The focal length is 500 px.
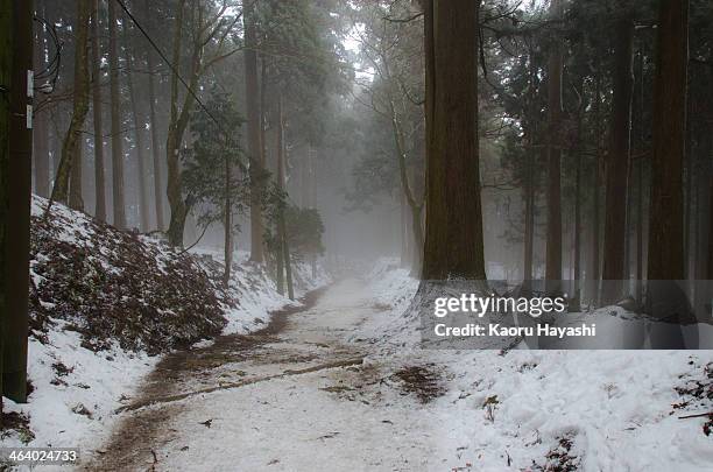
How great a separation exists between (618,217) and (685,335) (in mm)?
7518

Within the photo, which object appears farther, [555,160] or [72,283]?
[555,160]

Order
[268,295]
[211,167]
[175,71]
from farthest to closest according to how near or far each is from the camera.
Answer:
1. [268,295]
2. [211,167]
3. [175,71]

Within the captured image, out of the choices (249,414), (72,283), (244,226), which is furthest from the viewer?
(244,226)

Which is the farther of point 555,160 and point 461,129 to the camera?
point 555,160

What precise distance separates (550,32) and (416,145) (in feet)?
35.2

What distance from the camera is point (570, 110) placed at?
16906 mm

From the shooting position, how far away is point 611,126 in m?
13.0

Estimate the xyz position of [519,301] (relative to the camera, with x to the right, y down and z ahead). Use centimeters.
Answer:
(274, 110, 834)

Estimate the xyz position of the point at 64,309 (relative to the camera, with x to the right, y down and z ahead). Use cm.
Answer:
(-440, 111, 746)

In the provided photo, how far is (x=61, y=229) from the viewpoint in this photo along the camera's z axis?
31.8ft

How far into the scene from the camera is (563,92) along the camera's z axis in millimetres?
17438

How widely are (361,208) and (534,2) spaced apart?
22477 millimetres

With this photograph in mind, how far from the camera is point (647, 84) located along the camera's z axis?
1470 cm

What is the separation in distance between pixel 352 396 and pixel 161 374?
3.11 meters

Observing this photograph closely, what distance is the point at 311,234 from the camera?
93.7 feet

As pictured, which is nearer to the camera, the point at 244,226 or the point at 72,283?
the point at 72,283

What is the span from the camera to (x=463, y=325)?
25.7 feet

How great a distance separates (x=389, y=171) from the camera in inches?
1155

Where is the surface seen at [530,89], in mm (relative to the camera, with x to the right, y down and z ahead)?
(5896, -4969, 16766)

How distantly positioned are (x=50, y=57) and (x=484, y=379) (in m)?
25.3

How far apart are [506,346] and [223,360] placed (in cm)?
451

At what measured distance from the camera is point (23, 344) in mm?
4992
